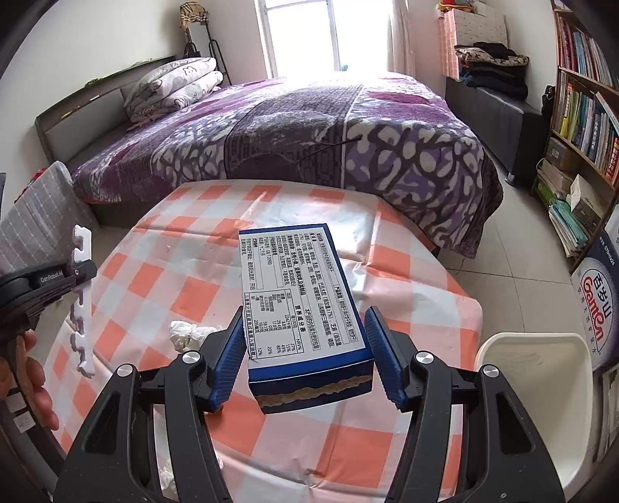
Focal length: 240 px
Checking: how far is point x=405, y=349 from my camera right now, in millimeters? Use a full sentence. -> Along the camera's viewing axis, point x=405, y=349 is 81 mm out.
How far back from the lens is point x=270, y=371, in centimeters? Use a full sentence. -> Point x=270, y=371 appears at a camera distance of 9.0 cm.
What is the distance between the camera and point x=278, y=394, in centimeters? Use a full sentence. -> The camera is separated from point x=278, y=394 by 9.3 cm.
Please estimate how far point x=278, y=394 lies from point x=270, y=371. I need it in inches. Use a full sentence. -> Measured point to point, point x=278, y=394 and point x=270, y=371 are 0.6 in apart.
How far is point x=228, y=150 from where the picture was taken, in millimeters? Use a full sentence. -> Seen from the camera, point x=228, y=150 lies at a depth of 459 mm.
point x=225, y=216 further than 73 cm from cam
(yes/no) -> No
